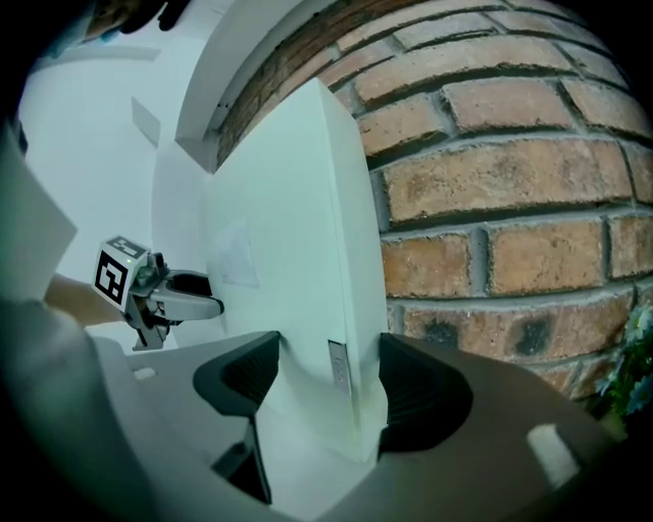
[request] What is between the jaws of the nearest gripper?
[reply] A white, flat-sided panel or box-like object
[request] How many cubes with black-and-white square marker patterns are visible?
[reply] One
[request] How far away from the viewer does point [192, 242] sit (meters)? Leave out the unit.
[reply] 0.354
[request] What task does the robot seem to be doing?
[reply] Gripping or moving a white panel
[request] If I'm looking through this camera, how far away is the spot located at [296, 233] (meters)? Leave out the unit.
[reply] 0.076
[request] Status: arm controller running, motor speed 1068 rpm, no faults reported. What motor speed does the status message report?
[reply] The reported motor speed is 1068 rpm.
